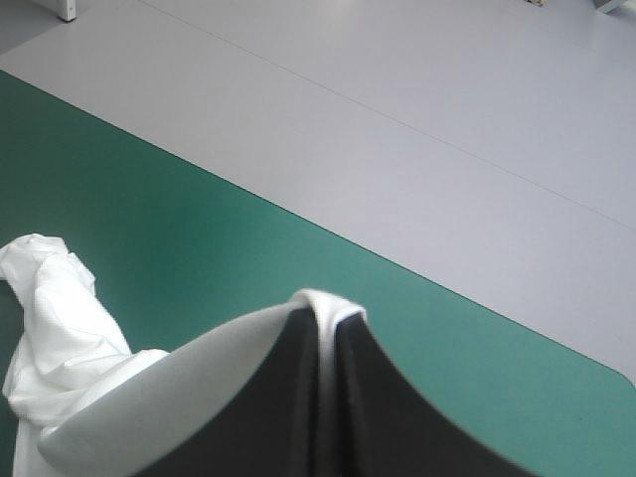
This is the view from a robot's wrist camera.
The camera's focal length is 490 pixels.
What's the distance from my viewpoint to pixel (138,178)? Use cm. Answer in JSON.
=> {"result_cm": 69.4}
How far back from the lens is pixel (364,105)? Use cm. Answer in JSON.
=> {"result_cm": 244.6}
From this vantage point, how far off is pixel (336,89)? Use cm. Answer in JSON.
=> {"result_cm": 247.3}
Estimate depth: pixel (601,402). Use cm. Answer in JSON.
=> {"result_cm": 66.4}
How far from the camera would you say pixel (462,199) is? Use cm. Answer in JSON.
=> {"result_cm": 216.4}
